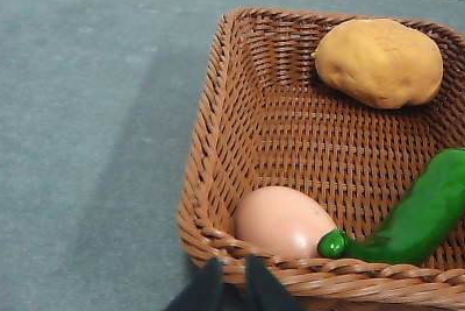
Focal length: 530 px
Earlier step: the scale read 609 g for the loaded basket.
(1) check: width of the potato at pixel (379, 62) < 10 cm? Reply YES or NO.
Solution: YES.
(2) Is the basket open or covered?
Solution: Open at the top
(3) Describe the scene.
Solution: A brown woven basket sits on a grey-green surface. Inside it are a yellowish potato, a pinkish egg and a long green pepper. The dark tips of a gripper are visible at the bottom edge.
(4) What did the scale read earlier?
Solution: 609 g
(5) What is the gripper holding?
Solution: The gripper doesn't appear to be holding anything.
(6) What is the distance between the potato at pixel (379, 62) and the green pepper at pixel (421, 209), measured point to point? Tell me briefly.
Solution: Around 13.5 cm, point to point.
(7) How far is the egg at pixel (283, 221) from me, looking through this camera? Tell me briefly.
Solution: Roughly 24.4 cm.
